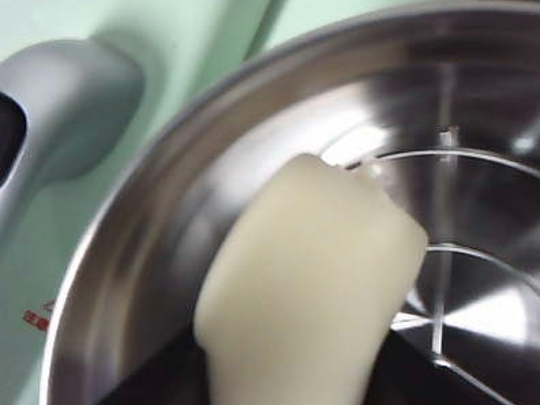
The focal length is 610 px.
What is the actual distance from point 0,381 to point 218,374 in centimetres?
10.6

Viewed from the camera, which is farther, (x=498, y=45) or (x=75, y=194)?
(x=75, y=194)

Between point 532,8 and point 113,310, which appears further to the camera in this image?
point 113,310

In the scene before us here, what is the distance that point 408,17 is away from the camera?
0.109 meters

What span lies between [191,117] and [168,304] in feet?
0.160

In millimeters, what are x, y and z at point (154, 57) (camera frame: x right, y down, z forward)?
(-31, -38, 163)

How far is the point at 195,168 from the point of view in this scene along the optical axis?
5.30 inches

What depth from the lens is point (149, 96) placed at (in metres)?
0.165

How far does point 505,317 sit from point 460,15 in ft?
0.310

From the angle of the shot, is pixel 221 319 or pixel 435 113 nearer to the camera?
pixel 221 319

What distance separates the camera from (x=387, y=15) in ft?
0.354

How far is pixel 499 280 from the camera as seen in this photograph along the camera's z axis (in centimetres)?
16.9

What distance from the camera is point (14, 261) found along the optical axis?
172 mm

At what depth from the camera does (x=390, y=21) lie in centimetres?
11.0

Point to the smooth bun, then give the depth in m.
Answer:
[308,319], 0.102 m

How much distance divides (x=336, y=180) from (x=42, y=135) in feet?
0.224

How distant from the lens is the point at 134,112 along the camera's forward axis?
16.5 centimetres

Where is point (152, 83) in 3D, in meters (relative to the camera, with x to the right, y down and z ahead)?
(-0.031, -0.032, 0.164)
